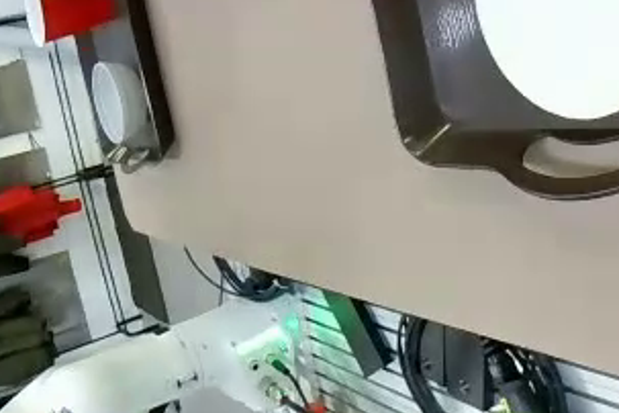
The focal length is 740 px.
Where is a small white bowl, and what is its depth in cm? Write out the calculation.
Position in the image: (119, 86)
Endpoints: (112, 63), (127, 142)
Apparent span = √((127 − 112)² + (142 − 63)²) = 80 px
Physical span ≈ 10.7 cm
Depth = focal length × physical span ÷ apparent span = 740 × 10.7 ÷ 80 = 99.0 cm
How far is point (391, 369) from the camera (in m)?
0.934
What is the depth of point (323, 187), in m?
0.662
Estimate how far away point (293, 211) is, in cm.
72.9
